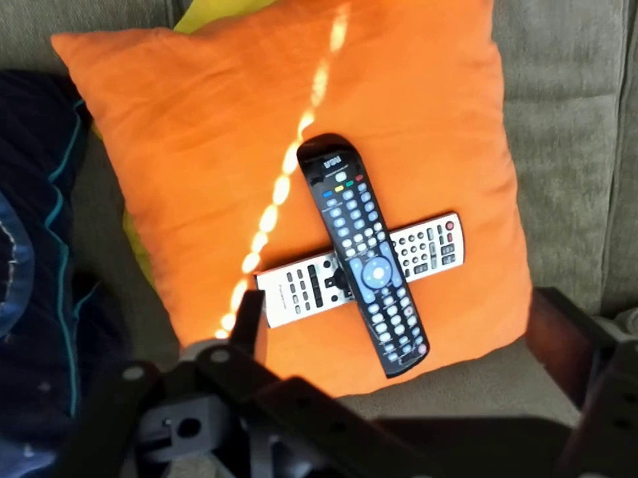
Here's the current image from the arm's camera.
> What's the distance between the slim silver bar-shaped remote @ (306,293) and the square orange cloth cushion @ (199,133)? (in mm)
About 157 mm
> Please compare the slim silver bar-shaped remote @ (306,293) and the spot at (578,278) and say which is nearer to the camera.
The slim silver bar-shaped remote @ (306,293)
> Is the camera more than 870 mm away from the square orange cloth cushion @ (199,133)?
No
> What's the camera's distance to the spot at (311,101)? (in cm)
About 38.3 cm
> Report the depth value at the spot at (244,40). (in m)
About 0.383 m
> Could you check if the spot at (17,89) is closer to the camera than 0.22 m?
No
